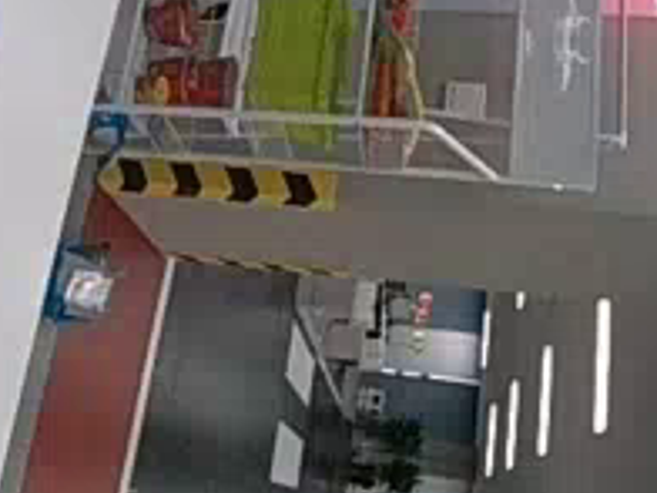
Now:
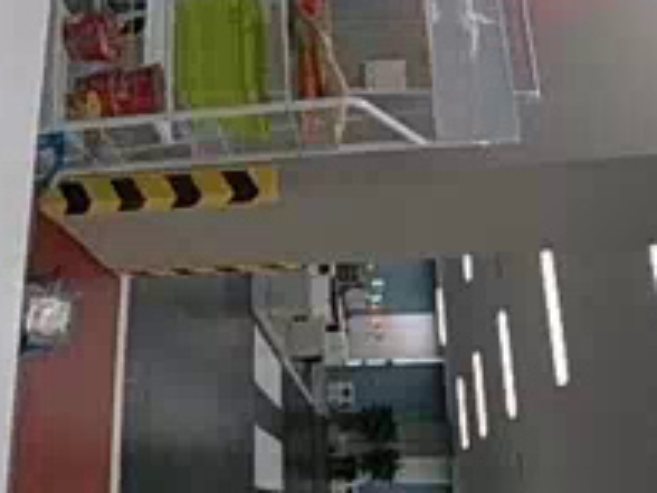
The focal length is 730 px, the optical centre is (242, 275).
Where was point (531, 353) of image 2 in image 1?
[572, 395]
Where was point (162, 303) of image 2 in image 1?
[205, 289]
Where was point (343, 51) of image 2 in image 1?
[426, 69]
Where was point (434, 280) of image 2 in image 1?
[483, 302]
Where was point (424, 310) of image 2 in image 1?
[468, 329]
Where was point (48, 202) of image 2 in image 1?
[105, 178]
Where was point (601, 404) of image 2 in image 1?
[639, 461]
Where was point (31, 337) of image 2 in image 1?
[68, 308]
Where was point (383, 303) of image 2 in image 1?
[428, 317]
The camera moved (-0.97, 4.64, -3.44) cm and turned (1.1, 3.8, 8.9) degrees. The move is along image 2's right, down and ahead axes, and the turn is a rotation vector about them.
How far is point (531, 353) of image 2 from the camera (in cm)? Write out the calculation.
Match in image 1: (572, 395)
Lens distortion: small
Corrected for the turn = (572, 395) rotated by (-1.1, -3.8, -8.9) degrees = (531, 358)
Disparity in y = 358 − 353 = 5 px, too small to triangulate
Estimated depth ≈ 731.4 cm
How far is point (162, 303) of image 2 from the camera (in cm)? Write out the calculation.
Match in image 1: (205, 289)
Lens distortion: small
Corrected for the turn = (205, 289) rotated by (-1.1, -3.8, -8.9) degrees = (160, 312)
Disparity in y = 312 − 303 = 9 px, too small to triangulate
Estimated depth ≈ 392.9 cm
